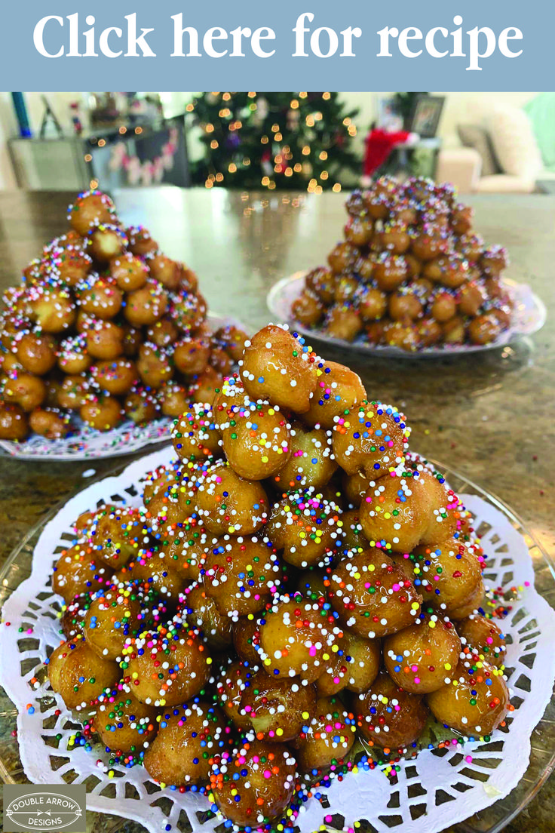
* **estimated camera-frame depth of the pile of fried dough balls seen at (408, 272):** 56.7 centimeters.
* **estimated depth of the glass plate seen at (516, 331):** 58.1 centimeters.
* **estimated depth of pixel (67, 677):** 34.5 centimeters.
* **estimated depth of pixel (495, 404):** 53.7 centimeters.
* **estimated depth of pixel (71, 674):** 34.5 centimeters.
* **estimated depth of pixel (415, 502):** 33.1 centimeters.
